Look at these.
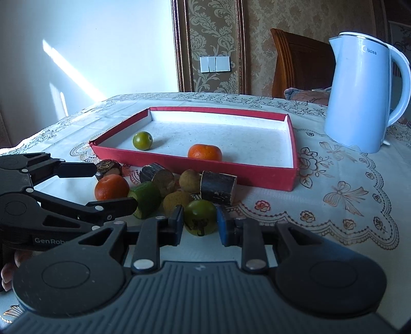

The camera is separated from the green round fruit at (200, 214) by 132 mm.
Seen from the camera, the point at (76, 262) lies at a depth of 49 mm.
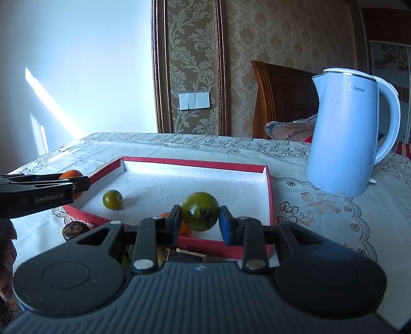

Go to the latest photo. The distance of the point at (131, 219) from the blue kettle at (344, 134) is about 386 mm.
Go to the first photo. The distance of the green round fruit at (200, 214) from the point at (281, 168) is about 116 mm.
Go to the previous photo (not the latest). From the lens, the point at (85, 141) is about 394 mm away.
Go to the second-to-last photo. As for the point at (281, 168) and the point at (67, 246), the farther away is the point at (281, 168).
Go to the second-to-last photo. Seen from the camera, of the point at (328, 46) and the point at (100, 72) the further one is the point at (328, 46).
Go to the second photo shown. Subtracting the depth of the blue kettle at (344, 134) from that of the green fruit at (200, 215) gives -135 mm.
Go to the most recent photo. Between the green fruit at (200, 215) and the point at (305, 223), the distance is 194 mm.
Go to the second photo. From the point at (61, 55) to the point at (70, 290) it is 1171 mm.
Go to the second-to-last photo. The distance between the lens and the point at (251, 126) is 372 mm.
